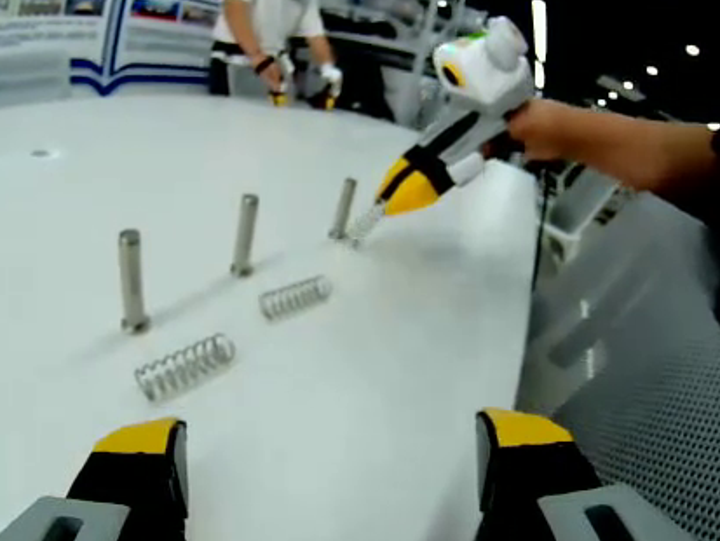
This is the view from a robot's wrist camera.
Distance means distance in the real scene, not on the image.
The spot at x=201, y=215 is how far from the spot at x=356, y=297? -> ~16.8 centimeters
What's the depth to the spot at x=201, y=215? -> ~32.0 centimeters
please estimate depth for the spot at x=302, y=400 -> ~17.8 centimeters
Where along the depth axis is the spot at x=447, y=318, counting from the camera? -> ~28.5 centimeters
